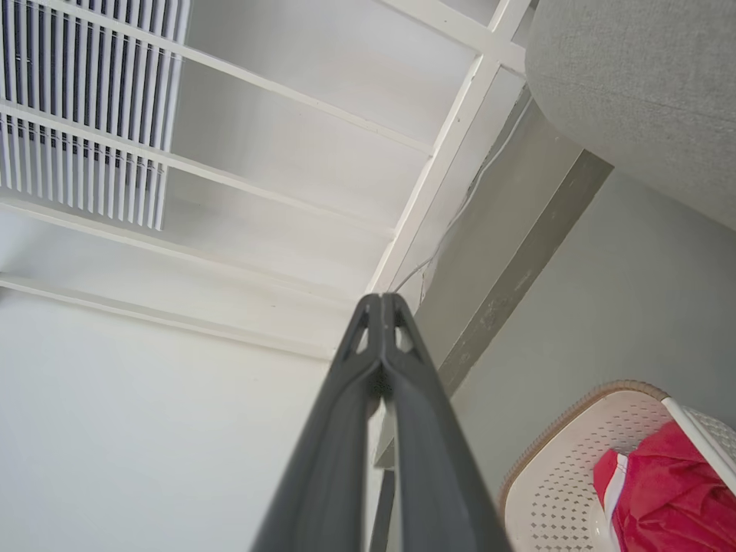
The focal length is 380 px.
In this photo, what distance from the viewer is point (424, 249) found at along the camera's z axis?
104.7cm

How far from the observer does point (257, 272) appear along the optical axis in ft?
2.739

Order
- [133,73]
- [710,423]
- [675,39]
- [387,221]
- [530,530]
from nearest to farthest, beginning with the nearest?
[675,39] → [710,423] → [530,530] → [133,73] → [387,221]

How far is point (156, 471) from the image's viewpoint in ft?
2.766

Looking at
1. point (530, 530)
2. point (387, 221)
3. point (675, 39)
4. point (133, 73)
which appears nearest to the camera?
point (675, 39)

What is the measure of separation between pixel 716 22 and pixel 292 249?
96.9 centimetres

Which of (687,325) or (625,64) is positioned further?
(687,325)

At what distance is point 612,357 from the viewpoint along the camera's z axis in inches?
20.52

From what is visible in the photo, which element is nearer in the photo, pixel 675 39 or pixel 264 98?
pixel 675 39

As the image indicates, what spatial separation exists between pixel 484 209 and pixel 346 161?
368 mm

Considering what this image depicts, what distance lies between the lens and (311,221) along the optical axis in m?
1.021

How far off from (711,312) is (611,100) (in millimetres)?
328

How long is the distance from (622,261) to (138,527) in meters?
1.092

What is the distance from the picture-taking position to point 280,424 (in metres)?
0.950

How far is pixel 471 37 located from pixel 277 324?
767mm

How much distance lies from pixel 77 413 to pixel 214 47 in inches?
33.87

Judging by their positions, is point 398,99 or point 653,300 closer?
point 653,300

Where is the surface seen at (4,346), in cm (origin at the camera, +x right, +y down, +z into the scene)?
(-80.0, 15.6, 79.7)

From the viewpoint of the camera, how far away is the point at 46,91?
0.635 meters

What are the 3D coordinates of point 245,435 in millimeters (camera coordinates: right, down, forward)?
(-300, 395, 920)

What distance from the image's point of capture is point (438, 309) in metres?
0.917

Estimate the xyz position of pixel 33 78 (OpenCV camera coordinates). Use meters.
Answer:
(-0.580, -0.343, 0.624)

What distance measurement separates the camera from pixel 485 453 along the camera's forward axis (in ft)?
2.339
